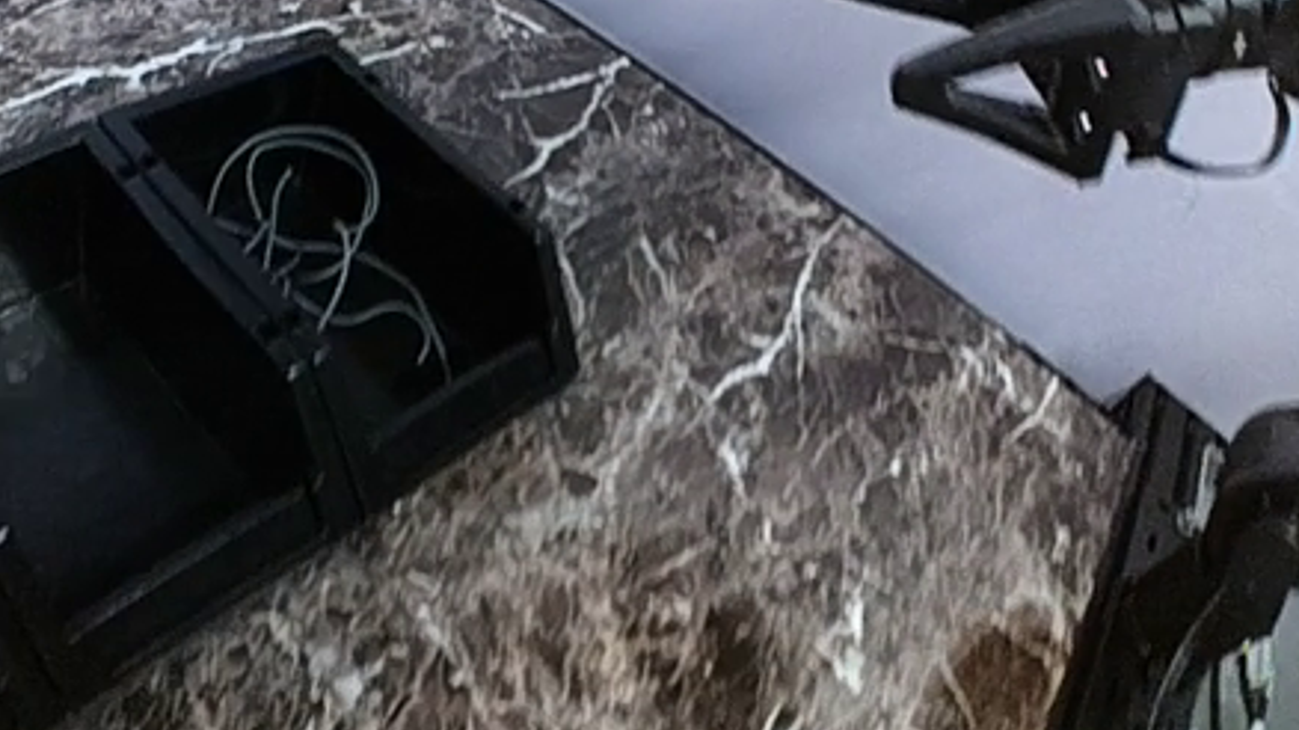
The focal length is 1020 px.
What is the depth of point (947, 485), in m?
0.471
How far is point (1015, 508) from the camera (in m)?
0.474
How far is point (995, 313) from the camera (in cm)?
64.4
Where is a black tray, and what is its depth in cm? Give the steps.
Location: (455, 235)
Edges: (249, 69), (496, 429)
Size in pixels = sqrt((496 - 249)^2 + (429 - 69)^2) = 437 px
True size ≈ 18.2 cm
Depth = focal length * true size / size in pixels = 1020 * 18.2 / 437 = 42.5 cm
